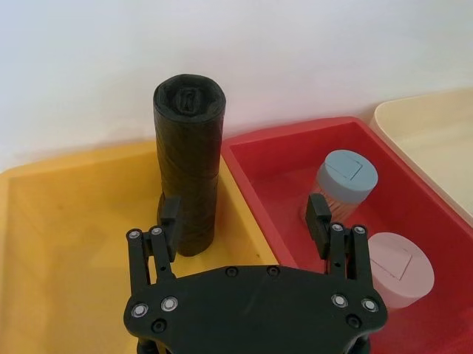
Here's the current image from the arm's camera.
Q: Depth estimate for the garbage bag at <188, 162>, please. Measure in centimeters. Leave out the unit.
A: 19
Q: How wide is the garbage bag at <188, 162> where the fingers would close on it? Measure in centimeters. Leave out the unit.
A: 4
